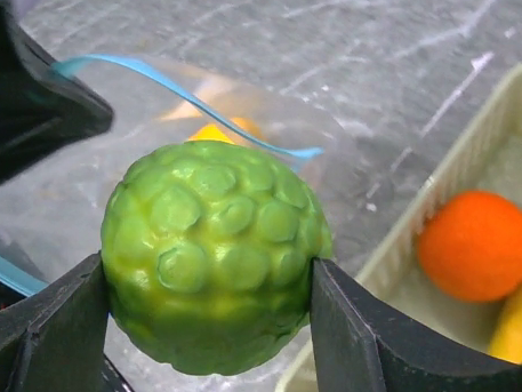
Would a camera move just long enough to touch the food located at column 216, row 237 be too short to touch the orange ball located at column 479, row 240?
yes
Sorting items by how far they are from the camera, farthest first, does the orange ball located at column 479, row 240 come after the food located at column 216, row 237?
no
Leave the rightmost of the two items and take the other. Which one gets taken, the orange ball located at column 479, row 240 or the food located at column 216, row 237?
the food
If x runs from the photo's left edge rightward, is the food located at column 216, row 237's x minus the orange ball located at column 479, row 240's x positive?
no
